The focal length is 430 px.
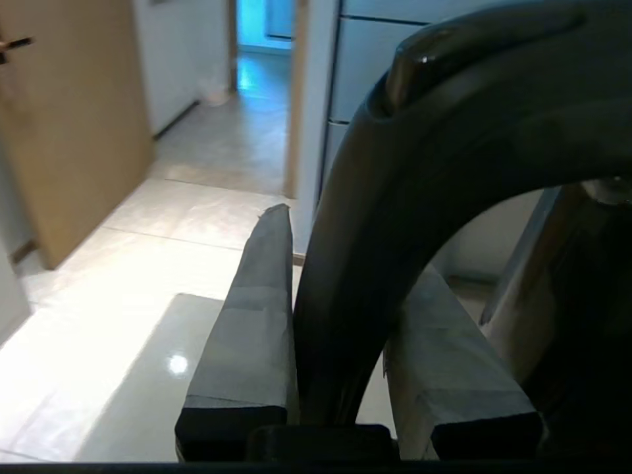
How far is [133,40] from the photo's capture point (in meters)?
2.324

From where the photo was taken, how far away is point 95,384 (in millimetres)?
1516

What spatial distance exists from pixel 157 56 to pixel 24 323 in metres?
1.892

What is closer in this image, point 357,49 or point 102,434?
point 102,434

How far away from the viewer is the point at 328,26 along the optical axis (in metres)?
1.562

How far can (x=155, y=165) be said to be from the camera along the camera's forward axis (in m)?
2.902

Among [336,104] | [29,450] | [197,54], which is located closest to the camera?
[29,450]

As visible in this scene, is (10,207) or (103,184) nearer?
(10,207)

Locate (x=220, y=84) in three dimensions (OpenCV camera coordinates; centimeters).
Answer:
(-84.2, -133.0, 370.3)

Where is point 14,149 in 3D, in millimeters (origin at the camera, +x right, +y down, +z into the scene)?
(-1203, -351, 1631)

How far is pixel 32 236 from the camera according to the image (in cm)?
195.8

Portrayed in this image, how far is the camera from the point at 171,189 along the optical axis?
8.710ft

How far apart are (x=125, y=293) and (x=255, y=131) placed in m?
1.948

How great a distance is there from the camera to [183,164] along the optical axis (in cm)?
292.4

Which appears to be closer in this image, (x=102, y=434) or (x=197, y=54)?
(x=102, y=434)

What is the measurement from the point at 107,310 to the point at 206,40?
2.597m

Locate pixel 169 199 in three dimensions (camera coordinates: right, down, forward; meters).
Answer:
(-0.894, -0.226, 2.554)

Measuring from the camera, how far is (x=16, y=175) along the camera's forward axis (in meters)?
1.671

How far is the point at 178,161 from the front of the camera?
116.37 inches

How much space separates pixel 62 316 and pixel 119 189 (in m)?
0.911

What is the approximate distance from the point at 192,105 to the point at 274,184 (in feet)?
4.840

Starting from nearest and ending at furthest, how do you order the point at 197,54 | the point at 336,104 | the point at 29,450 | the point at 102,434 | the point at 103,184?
1. the point at 102,434
2. the point at 29,450
3. the point at 336,104
4. the point at 103,184
5. the point at 197,54

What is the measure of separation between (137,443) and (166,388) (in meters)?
0.086
